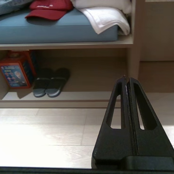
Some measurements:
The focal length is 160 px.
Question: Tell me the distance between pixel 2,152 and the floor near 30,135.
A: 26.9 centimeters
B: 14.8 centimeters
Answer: B

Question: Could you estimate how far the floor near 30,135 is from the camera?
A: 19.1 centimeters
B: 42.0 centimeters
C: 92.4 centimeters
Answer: C

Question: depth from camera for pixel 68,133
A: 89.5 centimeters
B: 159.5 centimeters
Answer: A

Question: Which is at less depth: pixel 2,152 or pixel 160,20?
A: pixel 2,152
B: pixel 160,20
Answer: A

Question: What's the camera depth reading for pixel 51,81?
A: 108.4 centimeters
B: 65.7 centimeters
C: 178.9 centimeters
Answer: A

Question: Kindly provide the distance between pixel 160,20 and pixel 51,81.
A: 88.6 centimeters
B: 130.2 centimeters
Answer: A

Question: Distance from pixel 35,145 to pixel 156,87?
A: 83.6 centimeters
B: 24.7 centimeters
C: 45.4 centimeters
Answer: A

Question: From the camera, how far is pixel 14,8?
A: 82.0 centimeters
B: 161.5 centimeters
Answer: A

